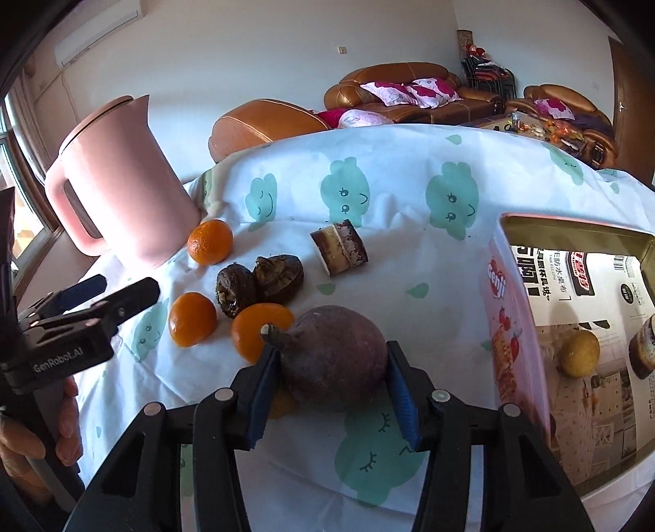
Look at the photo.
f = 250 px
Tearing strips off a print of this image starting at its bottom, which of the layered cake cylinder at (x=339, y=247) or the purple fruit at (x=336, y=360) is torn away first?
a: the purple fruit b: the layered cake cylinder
a: the purple fruit

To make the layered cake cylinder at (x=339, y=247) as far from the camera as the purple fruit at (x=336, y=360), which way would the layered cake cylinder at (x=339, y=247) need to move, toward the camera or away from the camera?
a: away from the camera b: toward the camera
b: toward the camera

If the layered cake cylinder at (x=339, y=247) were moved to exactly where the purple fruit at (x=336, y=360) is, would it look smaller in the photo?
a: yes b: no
b: no

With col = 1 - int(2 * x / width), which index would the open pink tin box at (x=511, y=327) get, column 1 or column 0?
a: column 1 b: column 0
b: column 0

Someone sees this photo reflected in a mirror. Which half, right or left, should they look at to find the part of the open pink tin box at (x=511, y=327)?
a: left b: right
a: left

